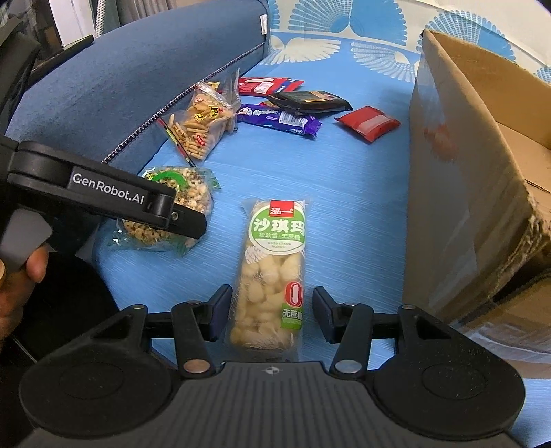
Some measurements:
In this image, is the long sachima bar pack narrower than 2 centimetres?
No
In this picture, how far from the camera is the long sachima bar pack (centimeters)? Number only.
13.7
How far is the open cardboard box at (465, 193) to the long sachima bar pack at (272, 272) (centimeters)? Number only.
10.4
